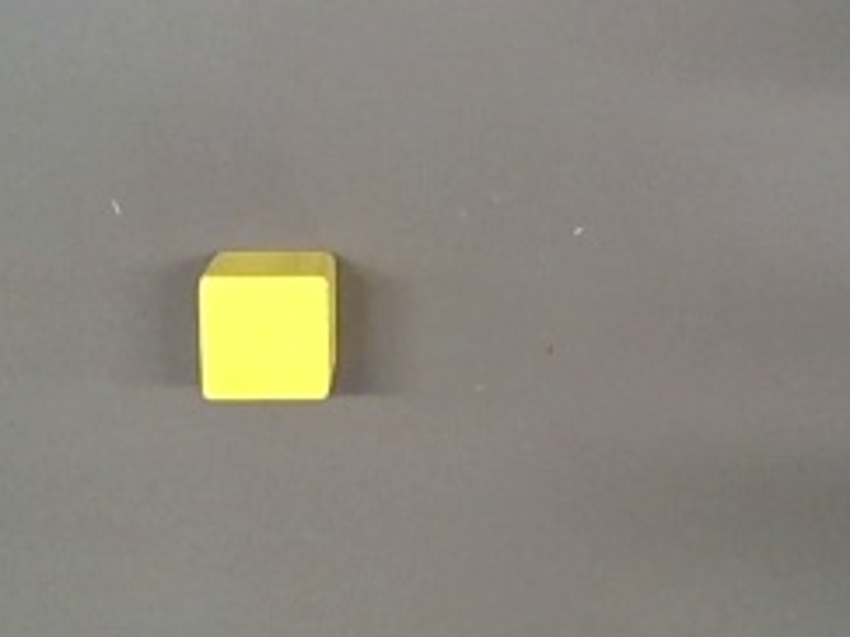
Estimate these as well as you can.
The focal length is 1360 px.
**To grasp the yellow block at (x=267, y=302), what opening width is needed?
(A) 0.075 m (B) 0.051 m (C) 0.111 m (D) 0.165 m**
(B) 0.051 m

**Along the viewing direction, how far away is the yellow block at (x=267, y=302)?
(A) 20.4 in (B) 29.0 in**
(A) 20.4 in

